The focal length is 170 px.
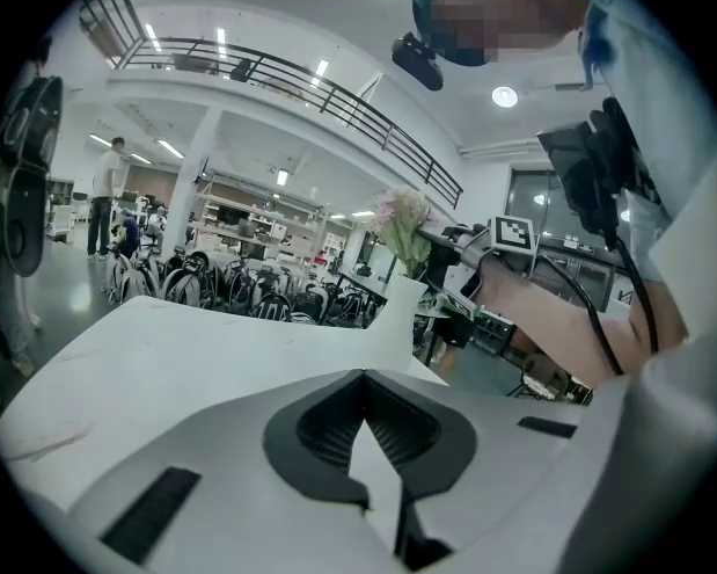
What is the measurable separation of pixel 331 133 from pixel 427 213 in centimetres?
282.6

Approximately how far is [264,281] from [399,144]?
135.75 inches

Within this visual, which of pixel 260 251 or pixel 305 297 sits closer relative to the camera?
pixel 305 297

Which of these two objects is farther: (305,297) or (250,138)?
(250,138)

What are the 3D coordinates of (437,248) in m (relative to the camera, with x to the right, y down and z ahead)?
(0.140, -0.068, 0.291)

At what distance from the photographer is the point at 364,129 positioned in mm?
2471

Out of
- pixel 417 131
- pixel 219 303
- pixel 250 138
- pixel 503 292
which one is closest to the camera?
pixel 503 292

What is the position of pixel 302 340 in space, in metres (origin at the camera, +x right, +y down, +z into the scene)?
(-0.126, 0.121, 0.378)

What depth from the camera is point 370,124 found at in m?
2.455

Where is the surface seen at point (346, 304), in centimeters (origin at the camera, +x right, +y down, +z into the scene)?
(-16.6, 24.9, 248.1)

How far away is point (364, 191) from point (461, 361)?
3914 mm

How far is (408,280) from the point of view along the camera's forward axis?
27.4 cm

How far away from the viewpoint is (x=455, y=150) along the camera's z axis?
11.560ft

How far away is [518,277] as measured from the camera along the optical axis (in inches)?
7.58

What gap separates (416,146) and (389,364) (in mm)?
4169

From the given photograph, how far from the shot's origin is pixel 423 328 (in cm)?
203.8

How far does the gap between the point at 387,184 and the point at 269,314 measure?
279.1cm

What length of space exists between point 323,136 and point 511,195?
4282mm

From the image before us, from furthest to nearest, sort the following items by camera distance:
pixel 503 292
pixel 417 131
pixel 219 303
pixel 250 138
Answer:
1. pixel 417 131
2. pixel 250 138
3. pixel 219 303
4. pixel 503 292

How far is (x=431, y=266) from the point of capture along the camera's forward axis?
0.299m

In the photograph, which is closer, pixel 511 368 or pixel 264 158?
pixel 511 368

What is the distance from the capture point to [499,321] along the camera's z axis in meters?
2.965

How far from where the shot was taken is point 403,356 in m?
0.284
